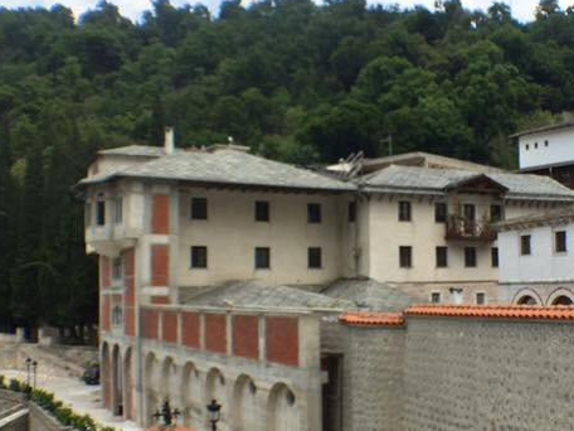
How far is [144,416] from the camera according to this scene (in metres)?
29.7

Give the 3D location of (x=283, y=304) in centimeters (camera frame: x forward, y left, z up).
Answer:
(2627, 6, -299)

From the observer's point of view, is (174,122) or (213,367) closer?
(213,367)

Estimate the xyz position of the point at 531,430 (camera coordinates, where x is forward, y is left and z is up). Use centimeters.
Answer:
(1225, -403, -356)

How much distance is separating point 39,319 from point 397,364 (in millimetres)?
38465

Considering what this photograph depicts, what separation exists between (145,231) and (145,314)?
309cm

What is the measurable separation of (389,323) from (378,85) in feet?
184

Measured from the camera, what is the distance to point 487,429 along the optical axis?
13267 mm

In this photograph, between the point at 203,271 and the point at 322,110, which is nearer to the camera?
the point at 203,271

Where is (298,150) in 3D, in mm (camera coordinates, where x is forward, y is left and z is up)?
(60475, -1042, 4976)

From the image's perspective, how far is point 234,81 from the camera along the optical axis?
267ft

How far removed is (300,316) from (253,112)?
54.8 meters

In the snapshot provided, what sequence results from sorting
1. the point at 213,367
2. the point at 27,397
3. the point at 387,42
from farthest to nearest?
the point at 387,42, the point at 27,397, the point at 213,367

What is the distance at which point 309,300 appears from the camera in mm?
27332

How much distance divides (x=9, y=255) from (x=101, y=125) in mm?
24192

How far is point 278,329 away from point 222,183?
10807mm

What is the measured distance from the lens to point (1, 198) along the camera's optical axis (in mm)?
52726

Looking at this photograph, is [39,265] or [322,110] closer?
[39,265]

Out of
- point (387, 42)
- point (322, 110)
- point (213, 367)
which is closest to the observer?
point (213, 367)

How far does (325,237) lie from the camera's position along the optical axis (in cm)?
3332

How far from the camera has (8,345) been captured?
159 feet

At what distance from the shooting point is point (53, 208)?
158ft

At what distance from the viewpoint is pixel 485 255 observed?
3522cm
